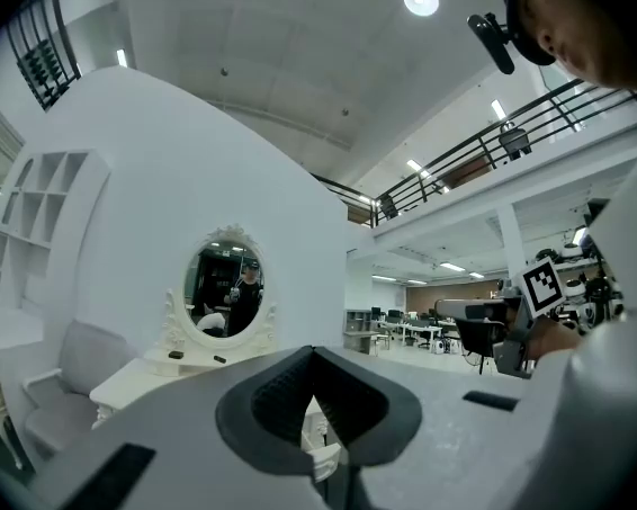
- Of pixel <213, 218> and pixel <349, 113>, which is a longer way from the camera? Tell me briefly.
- Of pixel <213, 218> and pixel <349, 113>, the one farther from the camera is pixel <349, 113>.
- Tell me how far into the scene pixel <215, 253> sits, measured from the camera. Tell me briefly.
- Relative to the camera, pixel <215, 253> sits at a depth of 89.0cm.
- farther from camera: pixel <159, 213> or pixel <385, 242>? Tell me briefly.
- Of pixel <159, 213> and pixel <385, 242>, the camera is farther from pixel <385, 242>.
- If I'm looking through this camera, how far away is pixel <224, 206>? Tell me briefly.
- The range from the camera to pixel <224, 206> is 95.0cm.
